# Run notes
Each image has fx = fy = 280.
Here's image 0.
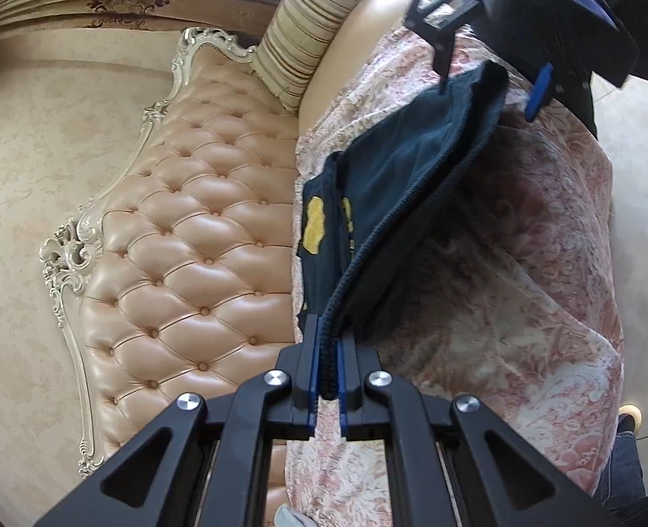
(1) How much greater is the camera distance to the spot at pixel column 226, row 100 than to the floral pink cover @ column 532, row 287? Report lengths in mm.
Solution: 751 mm.
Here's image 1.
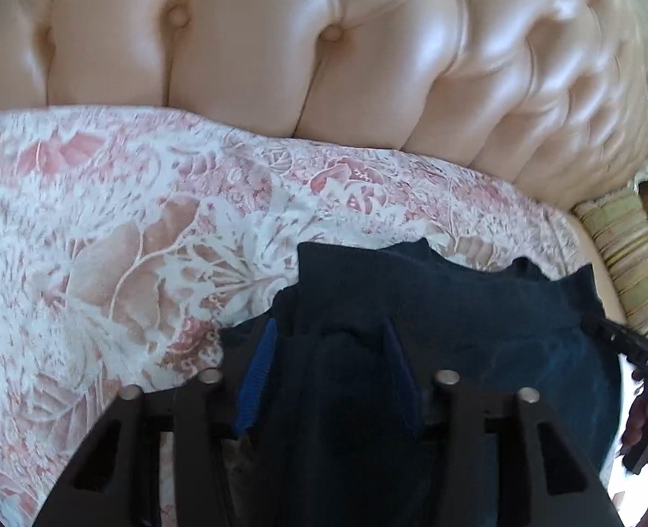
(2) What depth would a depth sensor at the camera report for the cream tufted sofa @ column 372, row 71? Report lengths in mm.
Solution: 217 mm.
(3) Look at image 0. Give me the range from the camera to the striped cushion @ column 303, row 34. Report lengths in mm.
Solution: 698 mm.
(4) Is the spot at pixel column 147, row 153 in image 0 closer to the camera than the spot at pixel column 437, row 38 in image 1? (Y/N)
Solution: N.
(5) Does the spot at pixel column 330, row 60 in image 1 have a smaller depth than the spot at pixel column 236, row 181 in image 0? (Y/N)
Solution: Y.
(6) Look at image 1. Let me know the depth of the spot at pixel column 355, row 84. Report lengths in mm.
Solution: 229 mm.
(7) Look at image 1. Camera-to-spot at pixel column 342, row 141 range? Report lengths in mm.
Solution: 288 mm.
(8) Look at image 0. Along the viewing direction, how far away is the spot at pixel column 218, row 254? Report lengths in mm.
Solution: 717 mm.
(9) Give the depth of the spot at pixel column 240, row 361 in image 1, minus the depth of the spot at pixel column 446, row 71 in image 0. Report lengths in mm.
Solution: -119 mm.
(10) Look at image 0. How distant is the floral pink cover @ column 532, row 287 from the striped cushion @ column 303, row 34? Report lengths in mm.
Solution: 949 mm.
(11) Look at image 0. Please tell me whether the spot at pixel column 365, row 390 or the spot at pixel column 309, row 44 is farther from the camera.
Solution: The spot at pixel column 309, row 44.
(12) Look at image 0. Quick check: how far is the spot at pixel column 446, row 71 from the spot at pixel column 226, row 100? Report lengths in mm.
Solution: 1009 mm.
